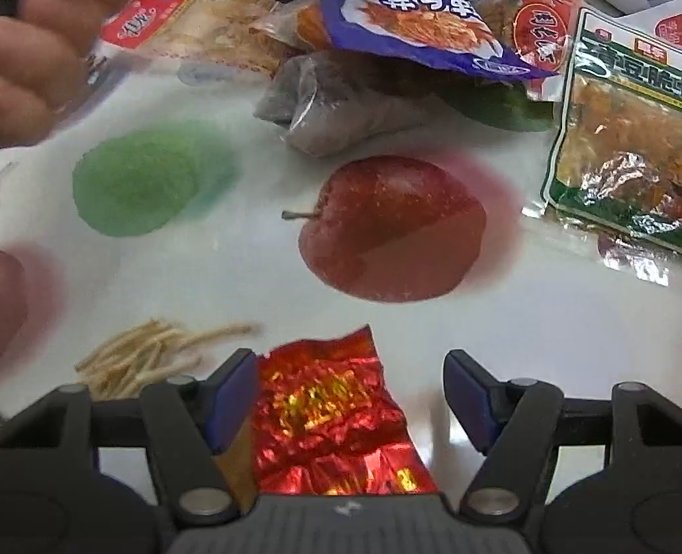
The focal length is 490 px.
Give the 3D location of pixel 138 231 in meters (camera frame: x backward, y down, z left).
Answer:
(-0.236, -0.022, 0.104)

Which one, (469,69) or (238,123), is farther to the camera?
(238,123)

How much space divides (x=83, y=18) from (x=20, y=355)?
16.4cm

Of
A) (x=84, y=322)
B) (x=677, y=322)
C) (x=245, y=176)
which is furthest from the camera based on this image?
(x=245, y=176)

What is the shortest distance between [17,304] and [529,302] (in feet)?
0.825

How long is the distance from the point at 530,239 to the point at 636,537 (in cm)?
18.2

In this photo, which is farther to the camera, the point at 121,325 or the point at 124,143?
the point at 124,143

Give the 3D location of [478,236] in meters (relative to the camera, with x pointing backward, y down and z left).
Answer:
(-0.217, -0.018, -0.062)

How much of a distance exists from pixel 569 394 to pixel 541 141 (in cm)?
13.7

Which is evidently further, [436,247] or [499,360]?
[436,247]

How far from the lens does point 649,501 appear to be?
5.1cm

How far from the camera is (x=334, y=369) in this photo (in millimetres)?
171

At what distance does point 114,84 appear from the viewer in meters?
0.306

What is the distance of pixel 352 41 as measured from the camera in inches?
7.86

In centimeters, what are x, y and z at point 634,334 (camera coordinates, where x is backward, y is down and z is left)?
(-18.4, 2.7, -12.6)

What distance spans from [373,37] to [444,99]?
7.3 cm

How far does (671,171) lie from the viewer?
0.206 meters

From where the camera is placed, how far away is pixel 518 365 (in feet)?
0.610

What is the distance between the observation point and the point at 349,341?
0.179m

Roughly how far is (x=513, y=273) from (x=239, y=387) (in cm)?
13.9

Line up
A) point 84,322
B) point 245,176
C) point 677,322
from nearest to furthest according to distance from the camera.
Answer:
point 677,322 → point 84,322 → point 245,176

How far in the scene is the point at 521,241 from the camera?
21.3cm

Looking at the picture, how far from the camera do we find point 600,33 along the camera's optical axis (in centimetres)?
23.7
